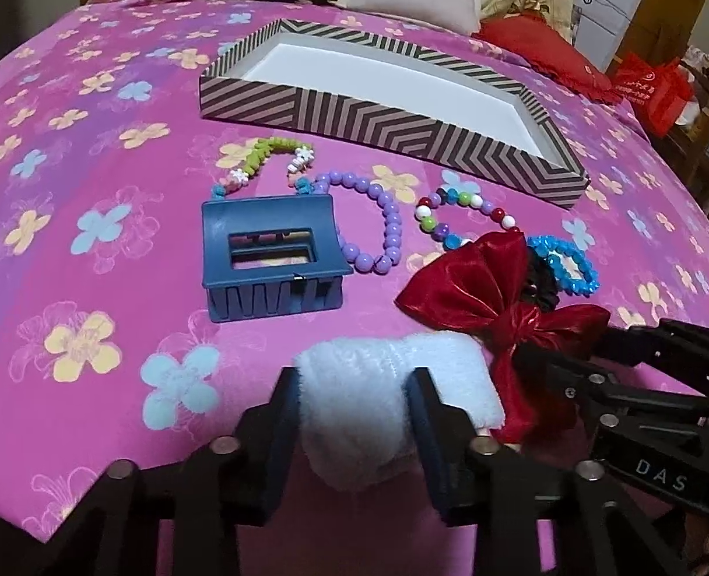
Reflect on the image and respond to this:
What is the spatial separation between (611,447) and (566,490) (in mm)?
44

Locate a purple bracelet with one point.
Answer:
[389, 227]

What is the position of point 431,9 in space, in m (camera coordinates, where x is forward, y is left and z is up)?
(0.736, -0.207, 0.753)

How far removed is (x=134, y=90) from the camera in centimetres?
26.3

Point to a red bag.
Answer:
(654, 87)

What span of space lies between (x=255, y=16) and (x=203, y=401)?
62.7 cm

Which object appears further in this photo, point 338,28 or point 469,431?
point 338,28

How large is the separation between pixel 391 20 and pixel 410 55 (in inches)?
12.69

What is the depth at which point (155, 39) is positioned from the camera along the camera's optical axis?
365 millimetres

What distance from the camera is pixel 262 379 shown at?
14.4 centimetres

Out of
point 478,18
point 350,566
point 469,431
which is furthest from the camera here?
point 478,18

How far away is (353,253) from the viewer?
186mm

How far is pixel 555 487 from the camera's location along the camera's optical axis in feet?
0.207

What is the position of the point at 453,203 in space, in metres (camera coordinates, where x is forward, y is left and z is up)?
(0.238, -0.069, 0.059)

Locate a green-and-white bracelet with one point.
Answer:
(263, 151)

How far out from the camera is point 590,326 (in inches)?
5.99

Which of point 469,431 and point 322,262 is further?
point 322,262

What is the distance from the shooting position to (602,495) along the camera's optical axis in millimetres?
54

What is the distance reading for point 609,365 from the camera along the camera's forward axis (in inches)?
7.25

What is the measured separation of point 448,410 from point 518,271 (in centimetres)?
9.5

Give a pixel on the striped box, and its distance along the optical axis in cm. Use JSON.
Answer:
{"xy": [357, 113], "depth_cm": 23.5}
